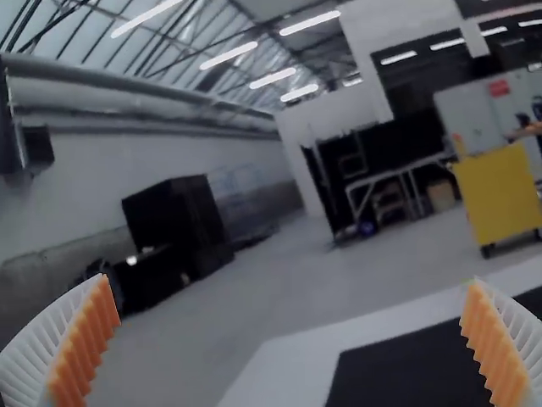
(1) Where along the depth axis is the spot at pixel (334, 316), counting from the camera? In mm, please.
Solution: 3956 millimeters
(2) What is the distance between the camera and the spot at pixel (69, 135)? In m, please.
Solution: 6.241 meters
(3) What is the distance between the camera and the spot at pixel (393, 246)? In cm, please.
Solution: 598.1 centimeters
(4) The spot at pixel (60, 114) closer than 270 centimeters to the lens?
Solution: no
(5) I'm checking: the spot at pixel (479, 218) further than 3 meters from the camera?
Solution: yes
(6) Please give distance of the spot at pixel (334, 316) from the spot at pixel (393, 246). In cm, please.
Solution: 228.3 centimeters
